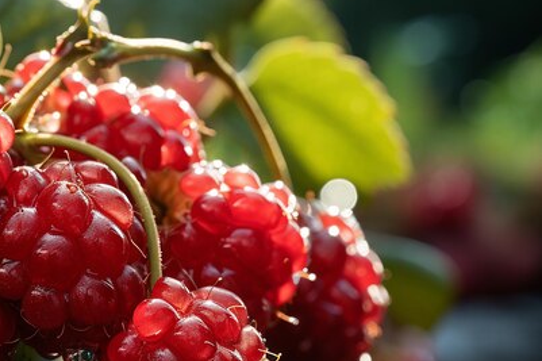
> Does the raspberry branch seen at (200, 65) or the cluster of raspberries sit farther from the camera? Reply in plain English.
In this photo, of the raspberry branch seen at (200, 65) and the cluster of raspberries, the more distant one is the raspberry branch.
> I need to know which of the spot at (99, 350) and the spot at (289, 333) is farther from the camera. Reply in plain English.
Checking the spot at (99, 350) against the spot at (289, 333), the farther from the camera turns out to be the spot at (289, 333).
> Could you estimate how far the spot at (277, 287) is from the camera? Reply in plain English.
The camera sees the spot at (277, 287) at a depth of 6.4in.
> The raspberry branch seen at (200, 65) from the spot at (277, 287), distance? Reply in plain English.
From the raspberry branch seen at (200, 65) to the spot at (277, 287) it is 1.2in.
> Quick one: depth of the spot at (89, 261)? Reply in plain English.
The range from the camera to the spot at (89, 261) is 5.7in.
